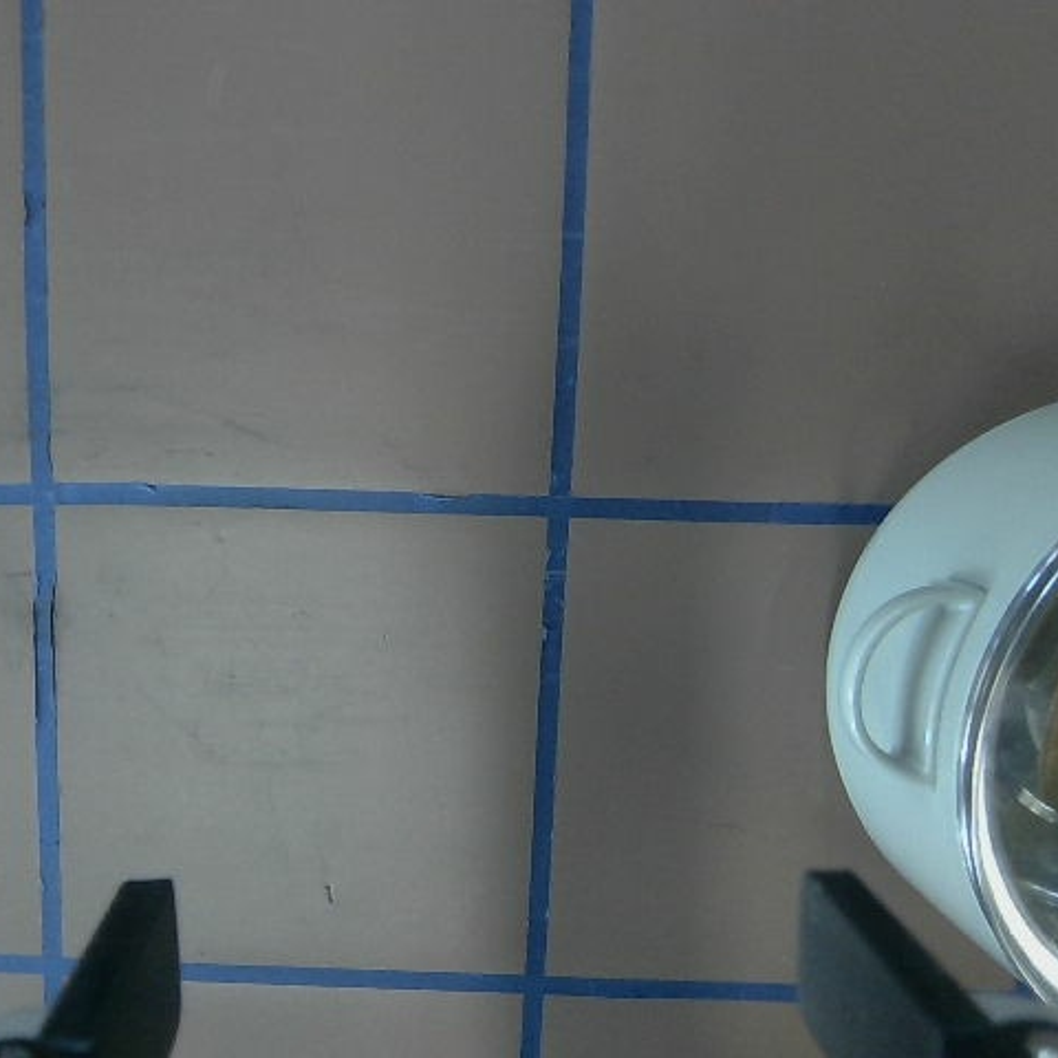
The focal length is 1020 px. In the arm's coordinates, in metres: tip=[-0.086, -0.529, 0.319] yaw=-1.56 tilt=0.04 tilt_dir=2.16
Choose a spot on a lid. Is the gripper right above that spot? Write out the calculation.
Lid: pixel (1015, 849)
Going straight down, the gripper lands at: (450, 569)
Offset right in the picture ≈ 0.195 m
Offset up in the picture ≈ -0.080 m
Picture right, in the arm's axes = (cos(yaw), sin(yaw)) = (cos(-1.56), sin(-1.56)) = (0.011, -1.000)
Picture up, in the arm's axes = (-sin(yaw), cos(yaw)) = (1.000, 0.011)
Move = offset right × picture right + offset up × picture up = 0.195 × (0.011, -1.000) + (-0.080) × (1.000, 0.011) = (-0.078, -0.196) m
Goal = tip + move = (-0.086, -0.529) + (-0.078, -0.196) = (-0.164, -0.725) m
Length of the move = √((-0.078)² + (-0.196)²) = 0.211 m
Lined up (within 0.02 m)? 0.211 ≥ 0.02, so no
